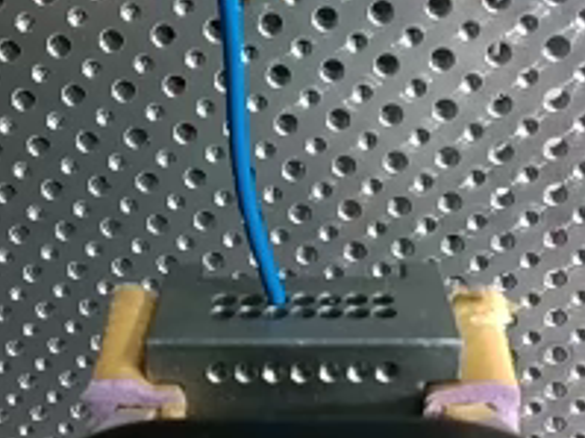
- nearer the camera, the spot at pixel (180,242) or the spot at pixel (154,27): The spot at pixel (154,27).
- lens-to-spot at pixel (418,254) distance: 363mm.
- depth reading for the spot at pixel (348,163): 348mm.
